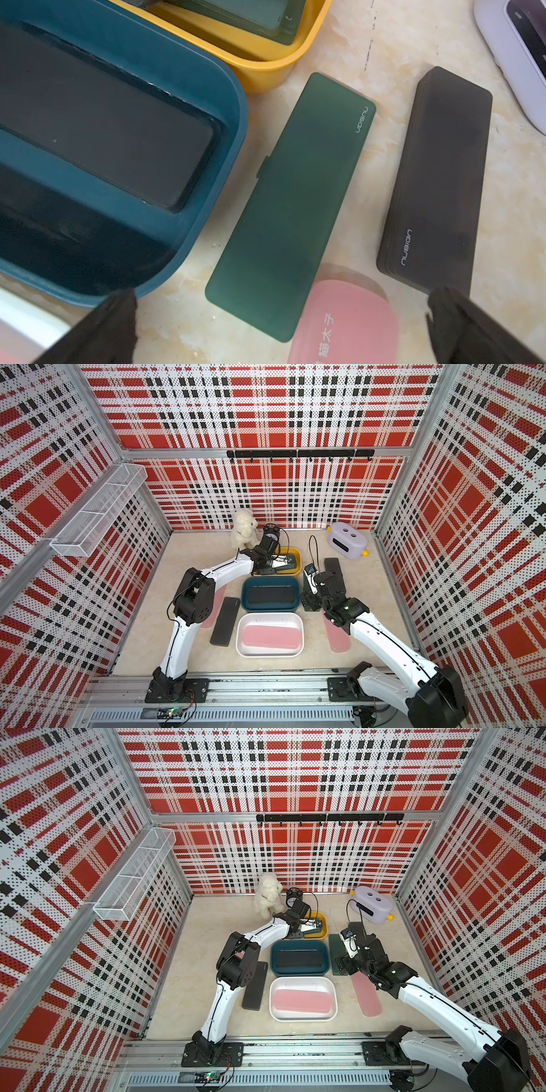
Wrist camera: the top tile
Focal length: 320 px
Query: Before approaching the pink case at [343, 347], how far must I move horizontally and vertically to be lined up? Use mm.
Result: right: 45 mm; down: 144 mm
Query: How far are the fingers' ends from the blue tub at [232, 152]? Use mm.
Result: 129 mm
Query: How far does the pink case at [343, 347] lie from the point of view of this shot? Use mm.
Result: 231 mm
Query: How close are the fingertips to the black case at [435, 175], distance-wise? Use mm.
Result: 234 mm
